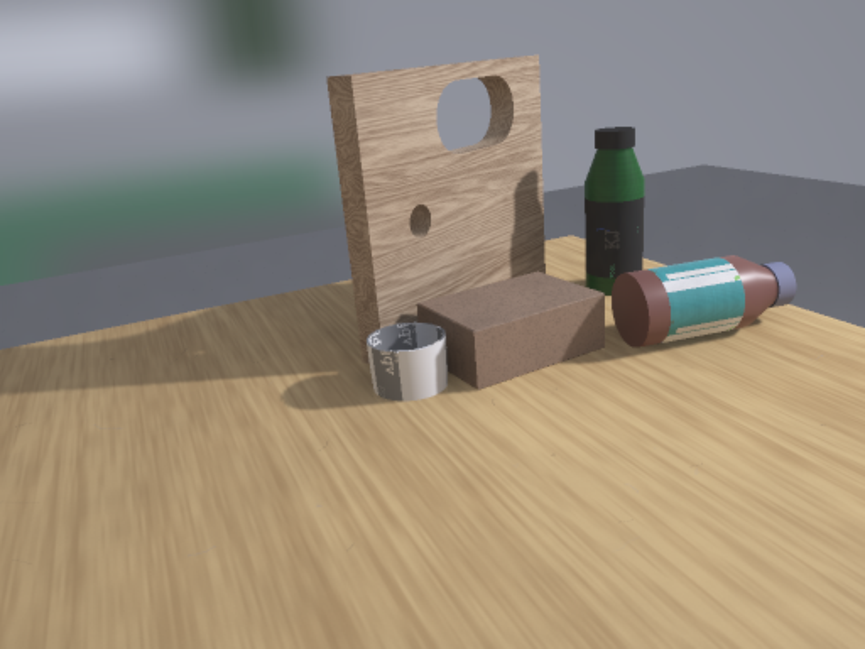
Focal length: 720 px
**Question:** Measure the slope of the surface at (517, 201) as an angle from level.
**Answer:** roughly 90 degrees

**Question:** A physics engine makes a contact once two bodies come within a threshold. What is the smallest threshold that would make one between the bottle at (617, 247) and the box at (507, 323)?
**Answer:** roughly 2.8 inches

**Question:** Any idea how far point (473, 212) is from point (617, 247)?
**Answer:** roughly 4.7 inches

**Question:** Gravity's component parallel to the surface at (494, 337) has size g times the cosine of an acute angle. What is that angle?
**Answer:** roughly 1 degree

